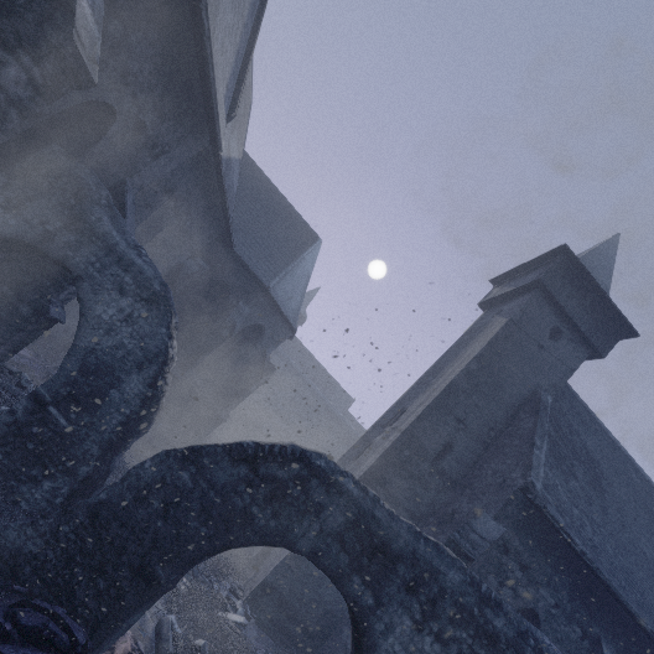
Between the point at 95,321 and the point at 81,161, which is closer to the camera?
the point at 95,321

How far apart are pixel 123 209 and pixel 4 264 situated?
95.1 inches

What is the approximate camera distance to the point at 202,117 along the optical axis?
9056 millimetres

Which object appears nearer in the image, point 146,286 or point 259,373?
point 146,286

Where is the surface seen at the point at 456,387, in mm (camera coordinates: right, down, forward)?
(4231, 1980, 12551)

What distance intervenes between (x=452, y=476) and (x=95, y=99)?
1239cm

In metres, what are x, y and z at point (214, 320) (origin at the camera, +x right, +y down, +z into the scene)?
(-4.80, -0.23, 17.55)

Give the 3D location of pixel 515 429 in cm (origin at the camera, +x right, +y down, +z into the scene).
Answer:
(605, 328, 1215)

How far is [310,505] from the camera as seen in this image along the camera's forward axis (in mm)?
5284

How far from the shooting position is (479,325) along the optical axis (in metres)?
15.7

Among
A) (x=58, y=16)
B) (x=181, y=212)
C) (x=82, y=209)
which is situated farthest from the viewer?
(x=181, y=212)

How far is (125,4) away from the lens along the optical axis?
601cm

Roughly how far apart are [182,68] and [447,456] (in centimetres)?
1167

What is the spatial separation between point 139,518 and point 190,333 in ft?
42.1

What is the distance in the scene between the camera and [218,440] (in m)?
26.7

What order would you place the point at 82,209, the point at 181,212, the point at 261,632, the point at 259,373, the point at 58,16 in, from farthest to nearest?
the point at 259,373
the point at 181,212
the point at 261,632
the point at 82,209
the point at 58,16

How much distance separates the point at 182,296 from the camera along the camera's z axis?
57.2ft

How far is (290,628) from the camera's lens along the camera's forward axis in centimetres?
1022

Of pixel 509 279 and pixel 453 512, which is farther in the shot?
pixel 509 279

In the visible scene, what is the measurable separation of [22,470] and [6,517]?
65 cm

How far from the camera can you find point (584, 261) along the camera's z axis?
1552 centimetres

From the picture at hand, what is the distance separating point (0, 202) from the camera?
703 cm

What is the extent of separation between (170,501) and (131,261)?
13.3 ft
